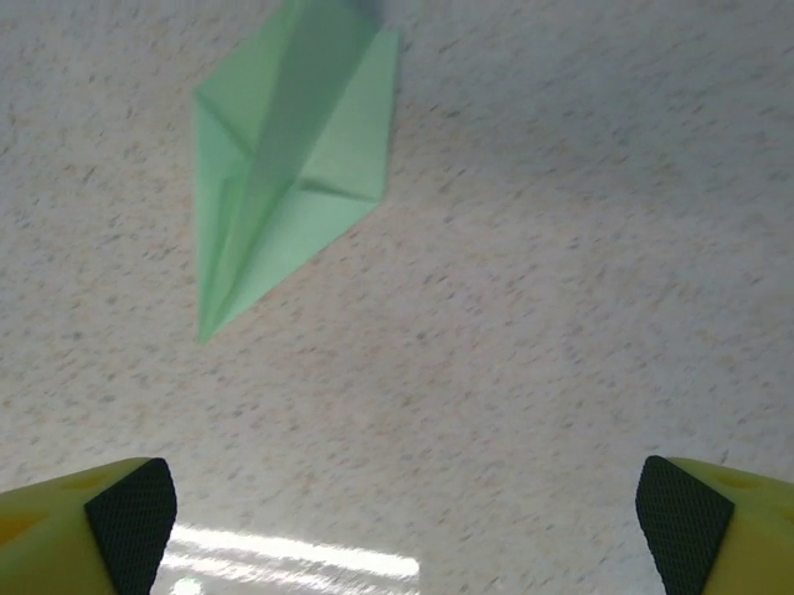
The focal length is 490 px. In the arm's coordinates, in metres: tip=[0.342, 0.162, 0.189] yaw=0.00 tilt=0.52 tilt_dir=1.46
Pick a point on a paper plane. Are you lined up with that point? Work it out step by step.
Paper plane: at (292, 149)
Where the gripper would land: (383, 383)
Offset right in the image ≈ -0.051 m
Offset up in the image ≈ 0.133 m
Image right, in the arm's axes = (cos(yaw), sin(yaw)) = (cos(0.00), sin(0.00)) = (1.000, 0.000)
Image up, in the arm's axes = (-sin(yaw), cos(yaw)) = (0.000, 1.000)
Move = offset right × image right + offset up × image up = -0.051 × (1.000, 0.000) + 0.133 × (0.000, 1.000) = (-0.051, 0.133) m
New position = tip + move = (0.342, 0.162) + (-0.051, 0.133) = (0.291, 0.295) m
Length of the move = √((-0.051)² + 0.133²) = 0.142 m
Lined up (within 0.02 m)? 0.142 ≥ 0.02, so no
